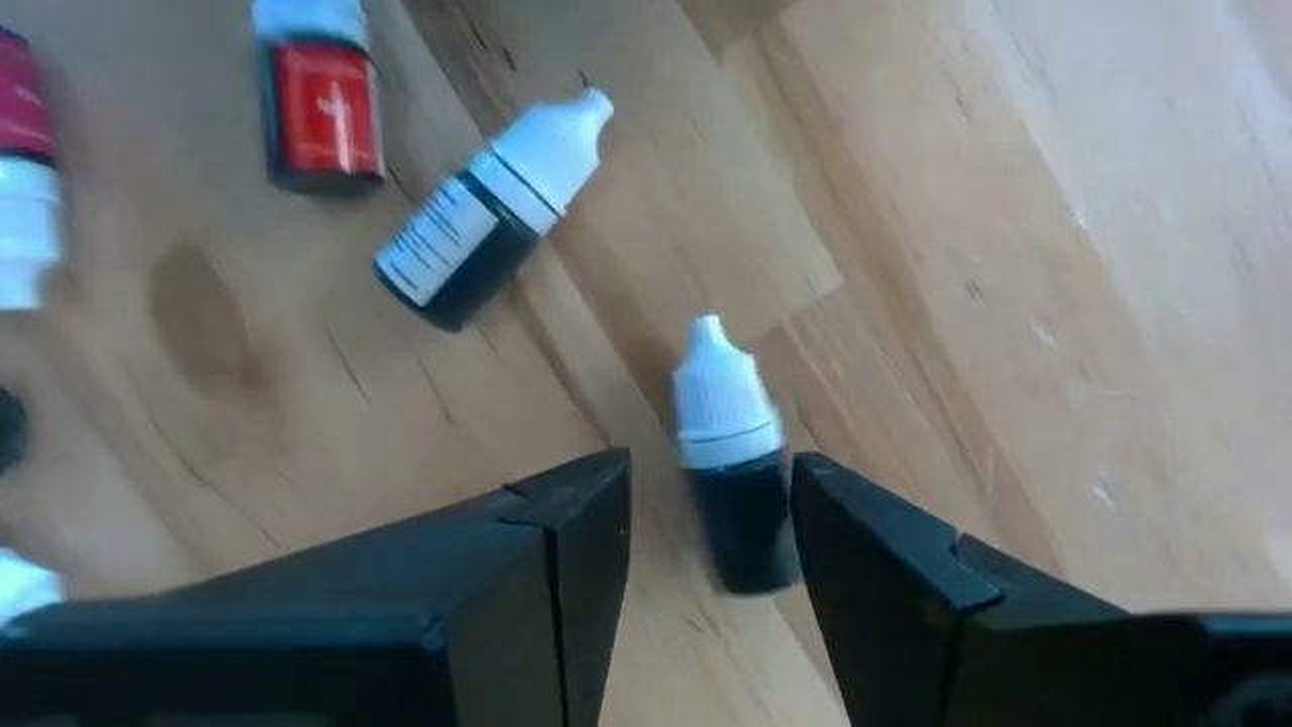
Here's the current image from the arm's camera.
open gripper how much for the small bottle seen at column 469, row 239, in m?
roughly 0.016 meters
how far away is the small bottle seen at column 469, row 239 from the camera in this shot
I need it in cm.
roughly 10.6 centimeters
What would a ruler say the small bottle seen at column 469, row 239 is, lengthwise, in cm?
roughly 4.8 centimeters
